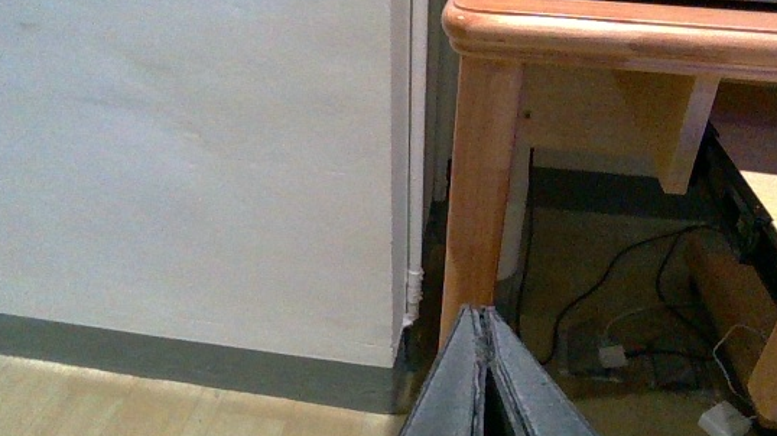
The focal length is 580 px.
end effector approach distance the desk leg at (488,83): 26 cm
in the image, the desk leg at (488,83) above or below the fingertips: above
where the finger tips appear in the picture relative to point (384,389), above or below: above
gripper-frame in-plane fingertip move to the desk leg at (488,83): right: 3 cm, down: 4 cm
